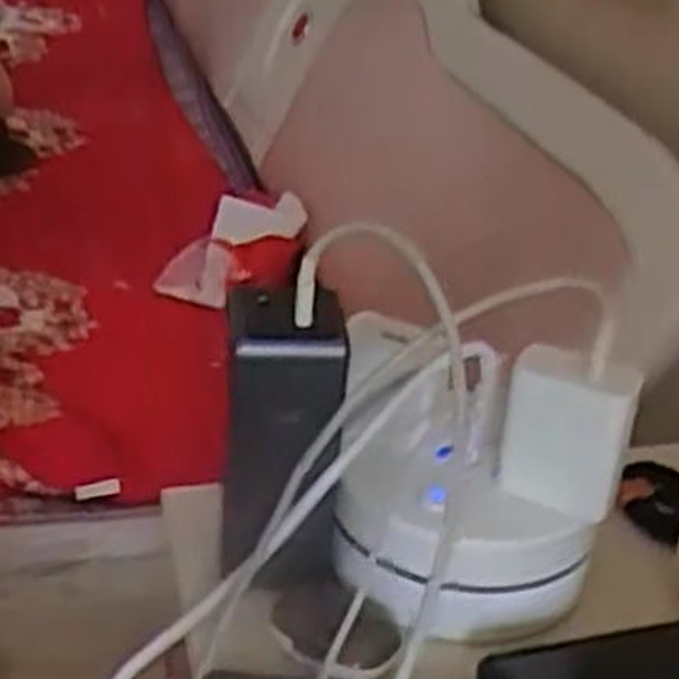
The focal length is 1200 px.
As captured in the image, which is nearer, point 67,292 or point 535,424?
point 535,424

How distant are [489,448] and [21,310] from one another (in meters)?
0.812

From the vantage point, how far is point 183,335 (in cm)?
125.3

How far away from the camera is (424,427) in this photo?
52.2cm

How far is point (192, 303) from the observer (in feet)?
4.238

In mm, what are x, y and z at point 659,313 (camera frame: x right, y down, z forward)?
(219, -18, 815)

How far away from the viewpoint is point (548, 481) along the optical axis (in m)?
0.509

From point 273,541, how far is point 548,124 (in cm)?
104.2

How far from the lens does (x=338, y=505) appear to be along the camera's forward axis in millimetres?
525

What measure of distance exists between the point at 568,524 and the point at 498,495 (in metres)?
0.032

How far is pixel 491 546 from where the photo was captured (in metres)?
0.495

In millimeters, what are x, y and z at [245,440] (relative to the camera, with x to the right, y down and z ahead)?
(-38, 41, 490)

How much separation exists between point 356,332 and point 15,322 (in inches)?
29.62

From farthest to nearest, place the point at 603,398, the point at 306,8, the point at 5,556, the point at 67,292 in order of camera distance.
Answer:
the point at 306,8
the point at 67,292
the point at 5,556
the point at 603,398

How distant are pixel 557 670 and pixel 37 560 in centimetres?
56.3

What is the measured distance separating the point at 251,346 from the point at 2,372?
2.297ft

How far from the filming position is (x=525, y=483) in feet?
1.685

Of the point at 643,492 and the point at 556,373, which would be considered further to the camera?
the point at 643,492

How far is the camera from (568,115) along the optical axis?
144.1 centimetres

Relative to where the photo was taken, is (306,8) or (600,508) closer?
(600,508)

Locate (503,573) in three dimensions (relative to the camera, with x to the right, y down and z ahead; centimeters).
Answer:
(6.9, 9.9, 50.2)

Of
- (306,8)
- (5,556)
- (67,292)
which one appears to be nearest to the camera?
(5,556)

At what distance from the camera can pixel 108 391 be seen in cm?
123.9
